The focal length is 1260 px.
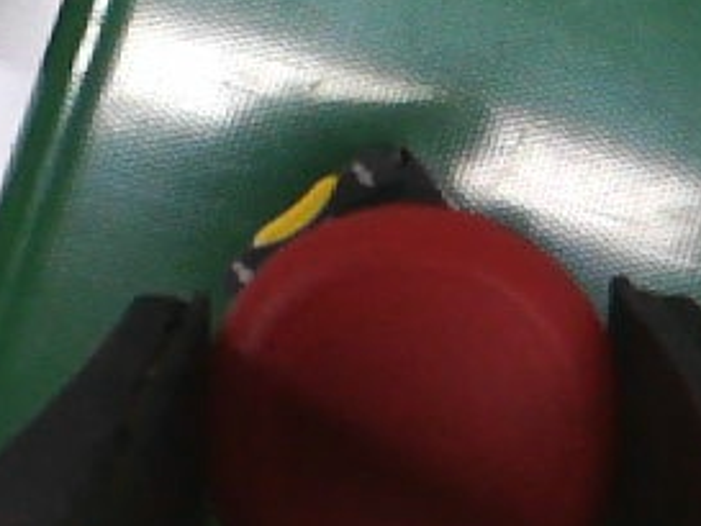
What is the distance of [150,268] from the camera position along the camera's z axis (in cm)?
18.9

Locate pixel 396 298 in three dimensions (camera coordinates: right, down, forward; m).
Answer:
(0.004, 0.003, 0.112)

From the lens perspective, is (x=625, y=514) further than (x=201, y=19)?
No

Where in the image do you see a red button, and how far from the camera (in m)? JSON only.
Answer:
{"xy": [414, 419], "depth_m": 0.112}

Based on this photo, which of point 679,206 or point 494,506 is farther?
point 679,206

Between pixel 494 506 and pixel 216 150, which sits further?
pixel 216 150

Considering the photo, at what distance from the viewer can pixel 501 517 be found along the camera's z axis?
11.2 centimetres

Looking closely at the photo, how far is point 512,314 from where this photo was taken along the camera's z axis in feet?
0.366

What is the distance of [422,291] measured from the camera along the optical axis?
11.2 cm

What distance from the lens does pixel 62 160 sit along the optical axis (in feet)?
0.618

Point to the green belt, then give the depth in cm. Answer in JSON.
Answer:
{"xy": [658, 24], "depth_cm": 18.4}

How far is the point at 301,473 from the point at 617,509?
0.027 metres

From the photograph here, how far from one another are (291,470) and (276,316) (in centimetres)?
1.3

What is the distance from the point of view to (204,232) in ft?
0.619

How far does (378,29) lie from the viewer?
0.186m

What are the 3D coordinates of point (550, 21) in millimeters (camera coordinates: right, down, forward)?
(30, -36, 185)

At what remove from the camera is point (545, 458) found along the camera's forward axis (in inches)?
4.37

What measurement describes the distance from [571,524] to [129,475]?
1.73 inches
